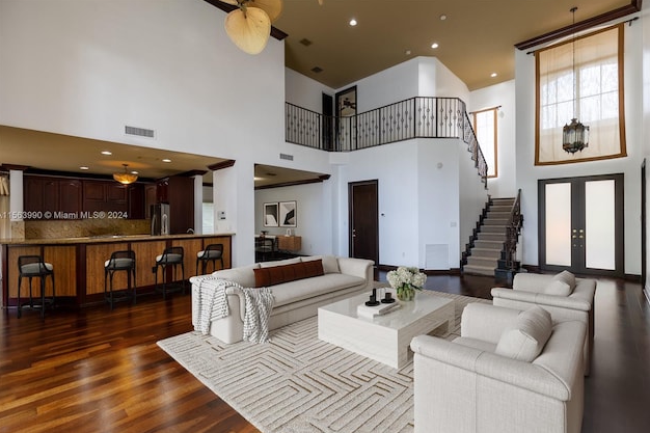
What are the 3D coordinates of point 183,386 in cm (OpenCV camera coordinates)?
(-115, 138, 254)

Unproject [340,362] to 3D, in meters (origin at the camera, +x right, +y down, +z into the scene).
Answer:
(0.14, 1.37, 2.92)

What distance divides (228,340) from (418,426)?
225cm

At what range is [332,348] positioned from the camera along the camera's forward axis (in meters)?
3.23

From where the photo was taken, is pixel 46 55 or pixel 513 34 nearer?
pixel 46 55

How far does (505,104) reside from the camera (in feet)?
32.7

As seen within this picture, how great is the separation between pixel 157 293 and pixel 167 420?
13.4 ft

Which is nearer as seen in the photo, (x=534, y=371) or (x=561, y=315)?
(x=534, y=371)

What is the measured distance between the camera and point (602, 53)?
665cm

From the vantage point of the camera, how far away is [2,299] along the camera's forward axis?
476cm

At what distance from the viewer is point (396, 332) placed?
2804 millimetres

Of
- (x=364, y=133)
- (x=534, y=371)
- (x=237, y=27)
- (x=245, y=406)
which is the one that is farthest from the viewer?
(x=364, y=133)

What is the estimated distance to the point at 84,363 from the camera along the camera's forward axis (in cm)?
295

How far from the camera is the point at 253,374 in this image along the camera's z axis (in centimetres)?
273

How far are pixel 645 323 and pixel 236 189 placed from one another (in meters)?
6.70

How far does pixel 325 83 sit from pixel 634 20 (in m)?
7.28

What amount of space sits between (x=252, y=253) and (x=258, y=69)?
403 cm

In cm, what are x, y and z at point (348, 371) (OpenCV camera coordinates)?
(21, 137, 276)

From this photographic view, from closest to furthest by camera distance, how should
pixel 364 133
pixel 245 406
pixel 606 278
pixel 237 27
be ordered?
pixel 245 406, pixel 237 27, pixel 606 278, pixel 364 133

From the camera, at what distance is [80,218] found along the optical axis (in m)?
8.20

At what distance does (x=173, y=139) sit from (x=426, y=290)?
533 cm

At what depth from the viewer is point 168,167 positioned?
722 cm

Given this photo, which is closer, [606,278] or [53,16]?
[53,16]
